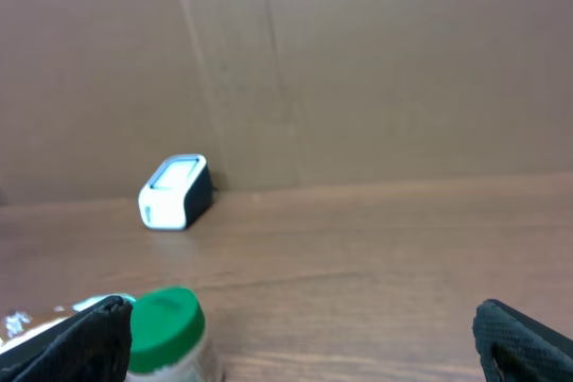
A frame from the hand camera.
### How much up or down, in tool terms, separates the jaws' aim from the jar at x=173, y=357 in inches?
down 5.5

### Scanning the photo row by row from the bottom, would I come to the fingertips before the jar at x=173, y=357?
no

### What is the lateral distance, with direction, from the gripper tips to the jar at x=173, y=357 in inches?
left 3.9

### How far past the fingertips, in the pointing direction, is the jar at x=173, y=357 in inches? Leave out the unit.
3.9

